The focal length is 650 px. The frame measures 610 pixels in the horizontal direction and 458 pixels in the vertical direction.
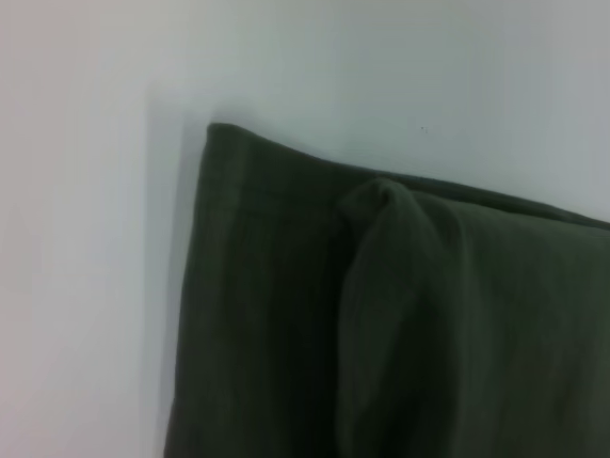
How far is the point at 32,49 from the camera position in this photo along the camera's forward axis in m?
0.145

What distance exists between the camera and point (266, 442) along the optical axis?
0.169 m

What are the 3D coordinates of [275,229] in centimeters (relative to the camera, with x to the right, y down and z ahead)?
(-0.8, 0.0, 17.5)

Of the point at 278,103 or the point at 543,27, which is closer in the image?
the point at 278,103

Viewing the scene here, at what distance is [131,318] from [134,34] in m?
0.068

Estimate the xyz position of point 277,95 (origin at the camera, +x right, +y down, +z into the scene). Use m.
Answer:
(-0.008, -0.037, 0.180)

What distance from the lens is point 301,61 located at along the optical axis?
18.6 centimetres

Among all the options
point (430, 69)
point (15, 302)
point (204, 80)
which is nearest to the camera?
point (15, 302)

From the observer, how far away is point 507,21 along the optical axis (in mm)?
236

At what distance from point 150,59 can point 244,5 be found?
3.3 centimetres

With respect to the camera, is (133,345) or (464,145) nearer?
(133,345)

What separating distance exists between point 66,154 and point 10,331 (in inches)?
1.60

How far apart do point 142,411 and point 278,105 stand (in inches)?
3.45

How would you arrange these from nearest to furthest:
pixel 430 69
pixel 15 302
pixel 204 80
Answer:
pixel 15 302 < pixel 204 80 < pixel 430 69

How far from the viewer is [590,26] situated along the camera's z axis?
26.3cm

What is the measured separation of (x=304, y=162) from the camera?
0.180 meters

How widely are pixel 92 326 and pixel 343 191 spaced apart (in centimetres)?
7.9

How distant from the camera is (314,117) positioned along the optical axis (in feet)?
0.611

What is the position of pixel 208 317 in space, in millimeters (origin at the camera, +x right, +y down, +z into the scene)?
(-24, 22, 162)

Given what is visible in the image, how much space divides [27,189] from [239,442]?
0.262 feet

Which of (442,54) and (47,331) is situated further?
(442,54)

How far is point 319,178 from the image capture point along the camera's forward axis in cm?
18.3

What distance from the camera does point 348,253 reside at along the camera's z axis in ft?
0.607
